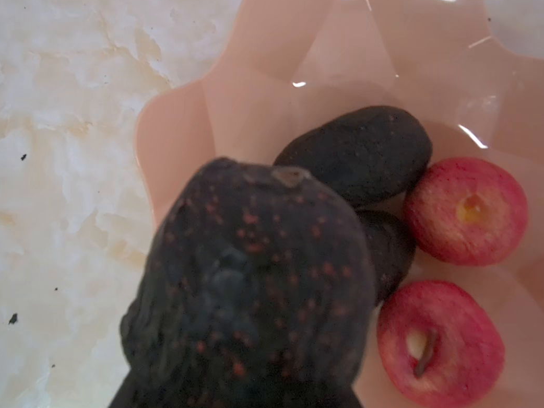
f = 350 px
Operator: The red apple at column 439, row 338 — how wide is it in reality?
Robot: The estimated width of the red apple at column 439, row 338 is 5cm.
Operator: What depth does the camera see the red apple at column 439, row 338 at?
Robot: Measured from the camera, the red apple at column 439, row 338 is 16cm away.
